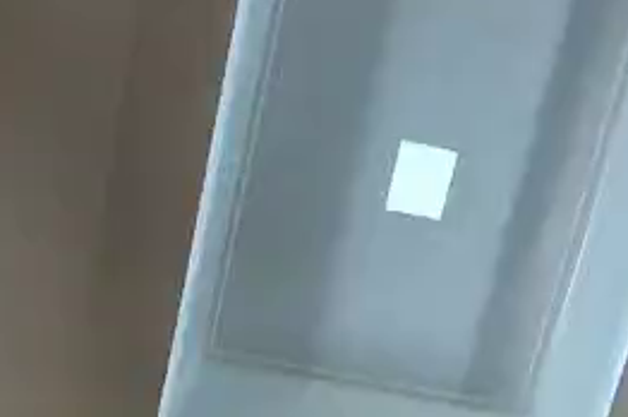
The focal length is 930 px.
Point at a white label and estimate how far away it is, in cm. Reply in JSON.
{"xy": [423, 171], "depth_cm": 57.5}
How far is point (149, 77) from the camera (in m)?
0.550
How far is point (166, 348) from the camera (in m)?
0.595
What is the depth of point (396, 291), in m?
0.595
